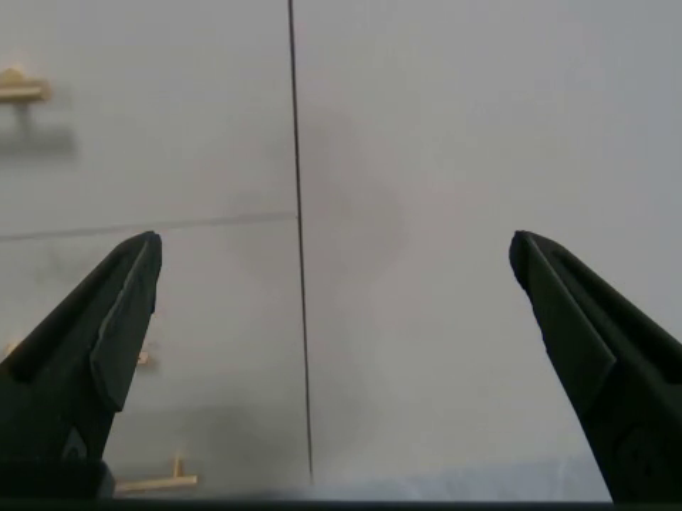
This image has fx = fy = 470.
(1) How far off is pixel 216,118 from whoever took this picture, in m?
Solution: About 0.303 metres.
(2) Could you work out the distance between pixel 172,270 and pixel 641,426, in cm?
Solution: About 36.1 centimetres.
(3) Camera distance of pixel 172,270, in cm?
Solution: About 38.5 centimetres.
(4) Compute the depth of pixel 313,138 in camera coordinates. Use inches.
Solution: About 13.0 inches.
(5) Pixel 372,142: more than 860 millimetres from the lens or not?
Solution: No.
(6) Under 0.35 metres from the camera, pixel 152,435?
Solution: No.
